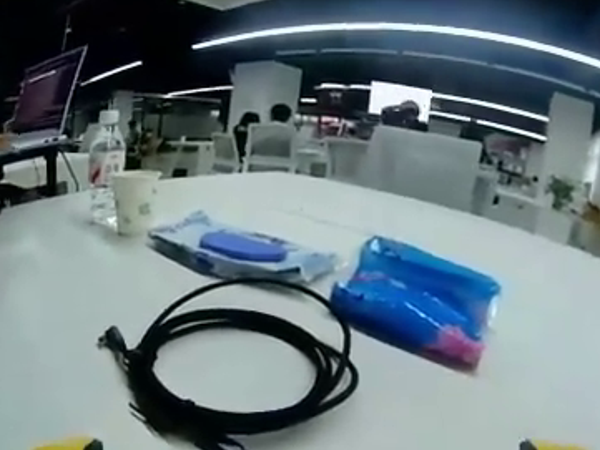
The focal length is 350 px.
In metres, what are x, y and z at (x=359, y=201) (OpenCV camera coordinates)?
(0.150, -0.061, 0.888)

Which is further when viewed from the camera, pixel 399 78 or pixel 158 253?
pixel 399 78

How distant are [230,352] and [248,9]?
14.948 feet

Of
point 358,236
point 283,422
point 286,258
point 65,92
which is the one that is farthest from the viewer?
point 65,92

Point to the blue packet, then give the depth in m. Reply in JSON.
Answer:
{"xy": [418, 298], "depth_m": 0.272}

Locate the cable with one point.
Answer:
[230,371]

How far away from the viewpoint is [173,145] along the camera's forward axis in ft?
16.509

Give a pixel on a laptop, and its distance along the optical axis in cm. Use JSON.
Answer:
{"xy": [45, 102], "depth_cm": 72.2}

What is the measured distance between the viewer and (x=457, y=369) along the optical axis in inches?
8.96

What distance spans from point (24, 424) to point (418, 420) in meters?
0.228

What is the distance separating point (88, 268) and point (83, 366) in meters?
0.179

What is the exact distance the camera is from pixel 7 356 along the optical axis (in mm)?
175

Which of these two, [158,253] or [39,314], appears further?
[158,253]

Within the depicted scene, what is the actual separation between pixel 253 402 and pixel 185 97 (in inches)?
225.63

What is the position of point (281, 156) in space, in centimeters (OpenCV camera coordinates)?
(-16.0, -60.8, 311.1)

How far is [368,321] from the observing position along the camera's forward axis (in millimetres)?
266

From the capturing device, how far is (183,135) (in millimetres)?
5271

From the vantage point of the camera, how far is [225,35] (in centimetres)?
454.4

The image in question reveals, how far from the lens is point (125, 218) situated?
1.408ft

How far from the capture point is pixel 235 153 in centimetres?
347.4
